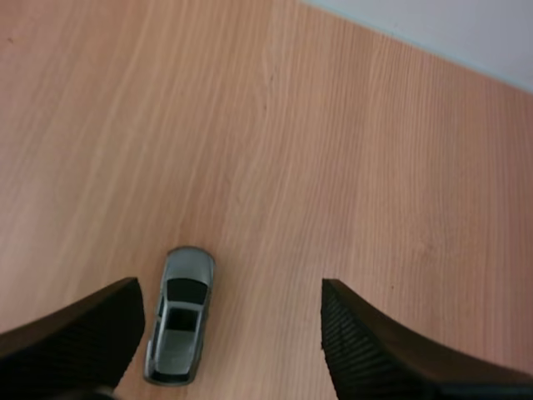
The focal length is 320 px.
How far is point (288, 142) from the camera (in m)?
0.211
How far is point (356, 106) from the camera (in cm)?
23.2
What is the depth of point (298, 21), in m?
0.234
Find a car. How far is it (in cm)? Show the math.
Location: (175, 346)
Edges: (156, 311), (205, 321)
Apparent size = √((205 - 156)² + (321 - 311)²) = 50 px
Real size ≈ 2.4 cm
Depth = focal length × real size / apparent size = 320 × 2.4 / 50 = 15.4 cm
